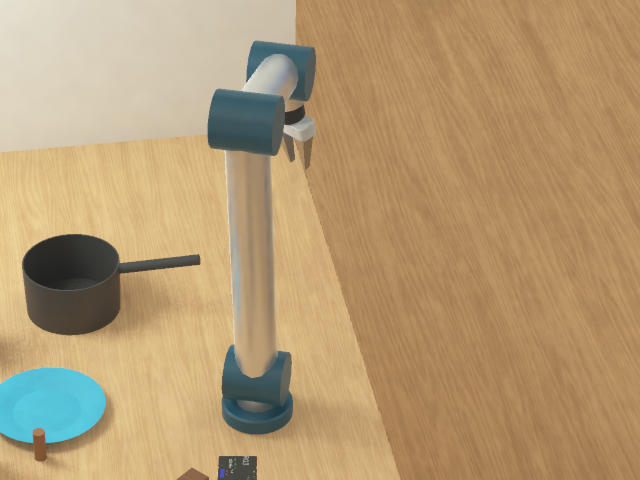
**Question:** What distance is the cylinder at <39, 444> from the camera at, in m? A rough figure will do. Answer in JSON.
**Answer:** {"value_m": 4.1}

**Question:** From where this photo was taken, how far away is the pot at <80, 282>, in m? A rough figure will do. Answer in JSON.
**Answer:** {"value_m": 4.6}

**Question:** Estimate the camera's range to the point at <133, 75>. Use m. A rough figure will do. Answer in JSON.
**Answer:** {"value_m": 5.0}

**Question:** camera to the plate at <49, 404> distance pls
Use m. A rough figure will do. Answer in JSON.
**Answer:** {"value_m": 4.3}

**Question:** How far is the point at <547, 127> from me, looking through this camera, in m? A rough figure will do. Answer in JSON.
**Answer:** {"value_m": 6.4}

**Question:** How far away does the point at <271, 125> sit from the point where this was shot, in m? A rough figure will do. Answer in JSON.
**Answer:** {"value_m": 3.8}

